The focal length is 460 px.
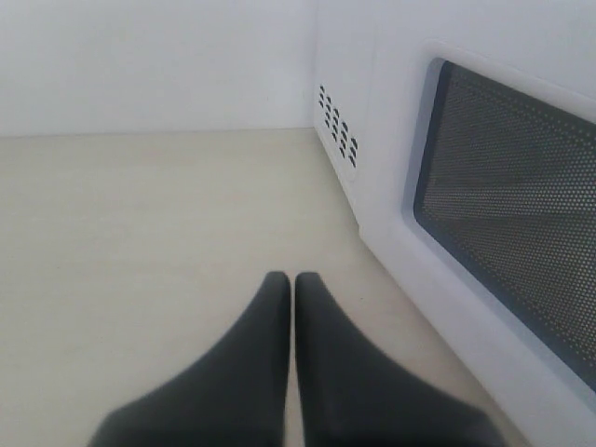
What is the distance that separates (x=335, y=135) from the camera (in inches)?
21.51

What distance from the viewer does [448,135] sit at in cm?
30.5

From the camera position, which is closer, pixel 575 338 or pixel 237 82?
pixel 575 338

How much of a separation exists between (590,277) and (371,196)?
0.222 metres

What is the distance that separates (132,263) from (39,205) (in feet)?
0.521

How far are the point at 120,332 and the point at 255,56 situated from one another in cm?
41.5

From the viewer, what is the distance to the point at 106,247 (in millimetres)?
447

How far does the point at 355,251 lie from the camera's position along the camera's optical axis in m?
0.452

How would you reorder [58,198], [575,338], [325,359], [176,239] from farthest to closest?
1. [58,198]
2. [176,239]
3. [575,338]
4. [325,359]

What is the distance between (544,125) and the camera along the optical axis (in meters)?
0.228

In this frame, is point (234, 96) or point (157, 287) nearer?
point (157, 287)

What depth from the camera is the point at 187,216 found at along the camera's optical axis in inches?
19.54

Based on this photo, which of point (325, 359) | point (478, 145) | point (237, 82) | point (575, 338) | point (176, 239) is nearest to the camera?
point (325, 359)

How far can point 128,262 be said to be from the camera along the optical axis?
0.429 metres

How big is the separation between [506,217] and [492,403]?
13.5 cm

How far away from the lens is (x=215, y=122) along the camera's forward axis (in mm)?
675

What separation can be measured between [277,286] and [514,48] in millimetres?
193

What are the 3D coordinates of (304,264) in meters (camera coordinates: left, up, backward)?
(-0.007, -0.059, -0.433)

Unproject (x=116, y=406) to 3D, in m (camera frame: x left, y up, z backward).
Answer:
(0.118, -0.134, -0.304)

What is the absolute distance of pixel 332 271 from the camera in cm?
42.6

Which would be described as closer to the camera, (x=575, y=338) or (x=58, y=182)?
(x=575, y=338)

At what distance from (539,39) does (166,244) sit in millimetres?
358

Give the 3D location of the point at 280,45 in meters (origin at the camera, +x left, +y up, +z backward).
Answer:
(0.021, 0.216, -0.629)
